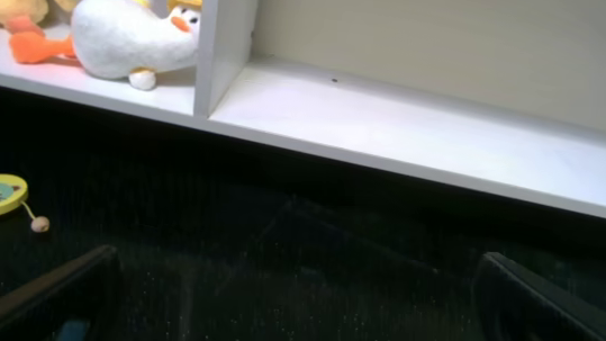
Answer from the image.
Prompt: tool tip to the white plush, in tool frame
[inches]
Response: Left: 5.8 in, up: 0.2 in and forward: 9.1 in.

